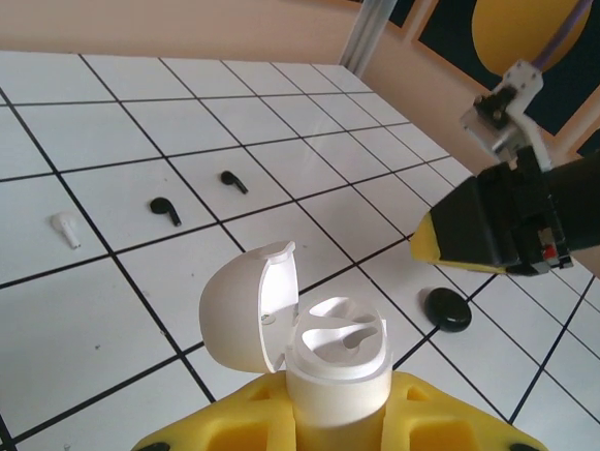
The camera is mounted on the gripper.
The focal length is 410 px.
If the two objects were slid sideways until they lined up along the camera's line of sight, which would block the other from view, the lid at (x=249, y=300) or the white earbud at (x=63, y=221)?
[A] the white earbud [B] the lid
[B]

If the only one of the lid and the black round disc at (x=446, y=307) left unmoved is the one nearest the lens, is the lid left unmoved?
[A] yes [B] no
[A]

If objects are stored in an array ordered by image column, with index 0 at the left, which gets the last index: the black earbud at (x=159, y=206) or the black round disc?
[A] the black earbud [B] the black round disc
[B]

Which is nearer the right edge of the frame, the white earbud at (x=63, y=221) or the black earbud at (x=159, y=206)?
[A] the black earbud [B] the white earbud
[A]

Suppose a detector swapped the horizontal pixel positions of the white earbud at (x=63, y=221) and the black round disc, with x growing rightward. Would the x-value it gives the white earbud at (x=63, y=221) be too small or too large?
[A] too small [B] too large
[B]

